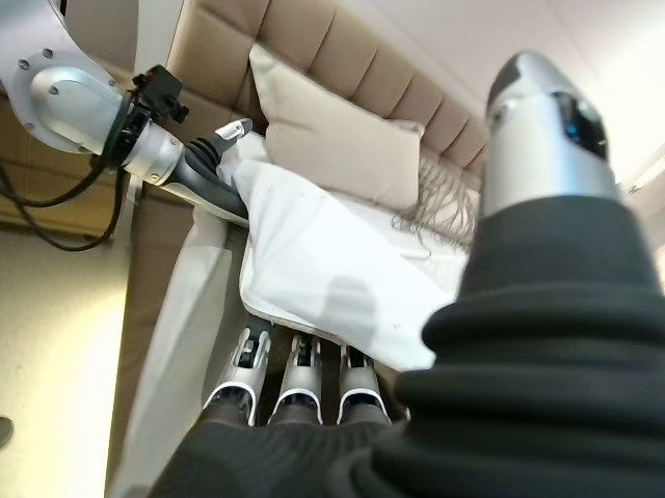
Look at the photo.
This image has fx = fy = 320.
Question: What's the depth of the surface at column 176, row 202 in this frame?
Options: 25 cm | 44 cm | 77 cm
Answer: 77 cm

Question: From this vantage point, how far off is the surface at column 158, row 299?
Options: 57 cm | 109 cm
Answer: 57 cm

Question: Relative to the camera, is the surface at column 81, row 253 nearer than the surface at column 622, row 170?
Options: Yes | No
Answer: Yes

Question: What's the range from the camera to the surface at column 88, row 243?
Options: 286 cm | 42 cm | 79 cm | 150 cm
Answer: 79 cm

